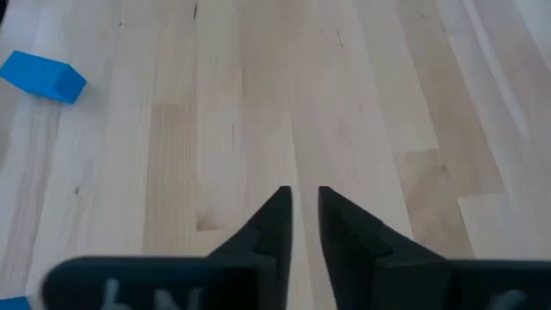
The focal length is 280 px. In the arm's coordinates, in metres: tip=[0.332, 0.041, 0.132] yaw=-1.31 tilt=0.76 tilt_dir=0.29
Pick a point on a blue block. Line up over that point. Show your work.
Blue block: pixel (43, 77)
Going straight down, the gripper lands at: (290, 238)
Offset right in the picture ≈ -0.240 m
Offset up in the picture ≈ 0.146 m
Picture right, in the arm's axes = (cos(yaw), sin(yaw)) = (cos(-1.31), sin(-1.31)) = (0.258, -0.966)
Picture up, in the arm's axes = (-sin(yaw), cos(yaw)) = (0.966, 0.258)
Move = offset right × picture right + offset up × picture up = -0.240 × (0.258, -0.966) + 0.146 × (0.966, 0.258) = (0.079, 0.270) m
New position = tip + move = (0.332, 0.041) + (0.079, 0.270) = (0.411, 0.311) m
Distance to move = √(0.079² + 0.270²) = 0.281 m
Lined up before moving (within 0.02 m)? 0.281 ≥ 0.02, so no
